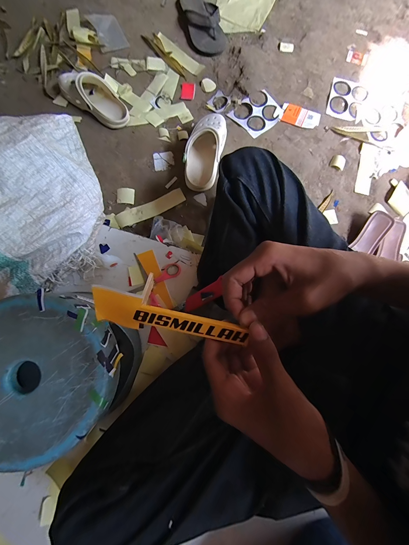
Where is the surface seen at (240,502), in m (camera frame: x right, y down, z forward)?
(0.051, 0.324, 0.320)

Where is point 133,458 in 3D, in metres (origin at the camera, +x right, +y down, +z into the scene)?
(-0.097, 0.256, 0.313)

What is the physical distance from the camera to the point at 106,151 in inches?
26.04

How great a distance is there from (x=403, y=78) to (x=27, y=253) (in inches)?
45.81

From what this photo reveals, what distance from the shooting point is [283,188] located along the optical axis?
405mm

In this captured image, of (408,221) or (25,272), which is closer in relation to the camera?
(25,272)

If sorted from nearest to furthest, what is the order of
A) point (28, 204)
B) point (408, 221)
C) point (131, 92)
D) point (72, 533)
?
point (72, 533), point (28, 204), point (408, 221), point (131, 92)

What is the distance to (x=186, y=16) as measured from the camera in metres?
0.765

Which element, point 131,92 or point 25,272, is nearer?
point 25,272

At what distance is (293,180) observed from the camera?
16.64 inches

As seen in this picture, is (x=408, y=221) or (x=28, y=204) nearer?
(x=28, y=204)

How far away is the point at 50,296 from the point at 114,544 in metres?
0.320

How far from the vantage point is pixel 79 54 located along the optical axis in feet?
2.435

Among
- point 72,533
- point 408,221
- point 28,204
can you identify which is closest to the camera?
point 72,533

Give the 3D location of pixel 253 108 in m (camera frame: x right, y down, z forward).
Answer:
(0.151, -0.505, 0.700)

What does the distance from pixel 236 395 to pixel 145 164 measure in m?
0.662

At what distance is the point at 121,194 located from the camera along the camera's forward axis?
64.0cm

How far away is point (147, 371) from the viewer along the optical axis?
18.34 inches

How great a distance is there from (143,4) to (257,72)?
501 millimetres

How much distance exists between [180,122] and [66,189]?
1.622 feet

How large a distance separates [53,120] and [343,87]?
2.723ft

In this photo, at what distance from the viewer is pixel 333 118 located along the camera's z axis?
2.287ft

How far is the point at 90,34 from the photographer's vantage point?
29.99 inches
